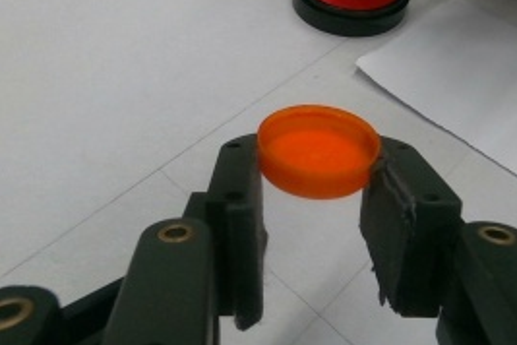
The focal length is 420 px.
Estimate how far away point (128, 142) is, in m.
0.19
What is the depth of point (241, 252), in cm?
8.4
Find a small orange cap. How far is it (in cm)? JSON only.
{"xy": [318, 150], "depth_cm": 11.0}
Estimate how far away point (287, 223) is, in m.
0.17
